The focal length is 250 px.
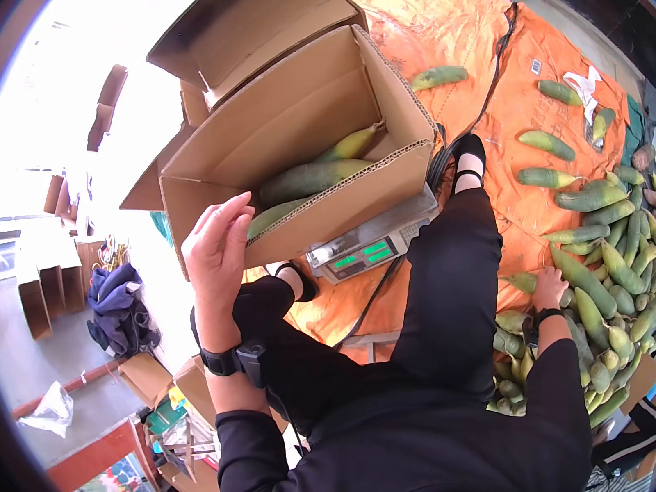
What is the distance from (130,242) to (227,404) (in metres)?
1.42

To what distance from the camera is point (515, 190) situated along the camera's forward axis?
0.54 m

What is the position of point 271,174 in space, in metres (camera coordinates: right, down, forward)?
(-0.117, -0.145, 0.496)

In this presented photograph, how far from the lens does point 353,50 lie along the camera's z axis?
0.847 ft

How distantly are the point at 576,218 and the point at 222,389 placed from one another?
3.152 feet

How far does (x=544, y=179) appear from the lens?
0.49 meters

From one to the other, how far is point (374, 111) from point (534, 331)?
1.855 ft

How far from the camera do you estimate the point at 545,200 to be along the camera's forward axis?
52.6cm

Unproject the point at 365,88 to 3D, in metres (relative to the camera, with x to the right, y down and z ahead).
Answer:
(0.055, -0.266, 0.364)

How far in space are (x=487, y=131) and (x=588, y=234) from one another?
1.435ft

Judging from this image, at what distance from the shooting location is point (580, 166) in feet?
1.52

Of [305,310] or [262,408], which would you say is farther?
[305,310]

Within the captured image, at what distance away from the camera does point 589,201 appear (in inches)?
16.46

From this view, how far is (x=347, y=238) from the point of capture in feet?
1.96

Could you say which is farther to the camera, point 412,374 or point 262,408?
point 412,374

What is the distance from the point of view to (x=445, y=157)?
1.941 feet

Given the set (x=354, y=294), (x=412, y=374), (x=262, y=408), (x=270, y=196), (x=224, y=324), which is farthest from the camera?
(x=354, y=294)

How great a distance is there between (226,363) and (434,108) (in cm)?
75.7

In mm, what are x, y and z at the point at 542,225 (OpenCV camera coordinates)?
(613, -61, 534)

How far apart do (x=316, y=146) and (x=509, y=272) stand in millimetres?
605

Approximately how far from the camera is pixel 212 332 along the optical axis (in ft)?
0.82

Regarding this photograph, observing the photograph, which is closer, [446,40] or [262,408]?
[262,408]

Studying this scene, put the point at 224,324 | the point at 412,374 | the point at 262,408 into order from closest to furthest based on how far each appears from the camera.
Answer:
the point at 224,324
the point at 262,408
the point at 412,374
